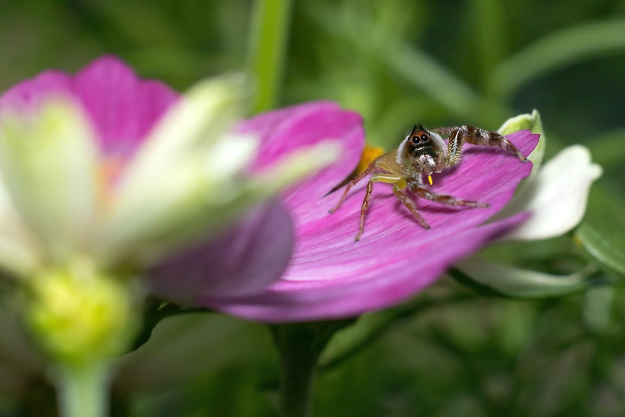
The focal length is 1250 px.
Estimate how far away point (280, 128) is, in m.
0.13
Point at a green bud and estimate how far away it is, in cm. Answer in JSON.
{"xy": [80, 314], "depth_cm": 7.8}
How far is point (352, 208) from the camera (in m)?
0.12
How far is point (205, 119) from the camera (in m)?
0.08
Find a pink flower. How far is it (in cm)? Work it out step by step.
Position in the image: (387, 227)
Edge pixels: (182, 300), (527, 175)
Size in the image = sqrt((527 - 182)**2 + (300 - 175)**2) = 367 px
Physical size ~ 3.1 cm
Depth = focal length * physical size / size in the image = 1250 * 3.1 / 367 = 10.6 cm
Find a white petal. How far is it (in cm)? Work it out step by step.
Position in the image: (185, 132)
Edge pixels: (117, 196), (240, 80)
Size in the image = sqrt((240 - 117)**2 + (196 - 80)**2) = 169 px
Physical size ~ 1.1 cm
Depth = focal length * physical size / size in the image = 1250 * 1.1 / 169 = 8.1 cm
